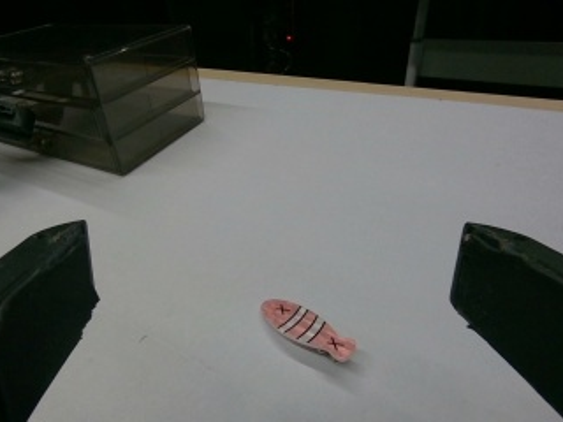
**Question:** What size is the pink fish at x=308, y=327 along its longest edge?
**Answer:** I'd say 5.3 cm.

**Question:** I want to know how far the pink fish at x=308, y=327 is from the camera.
**Answer:** Approximately 19.1 cm.

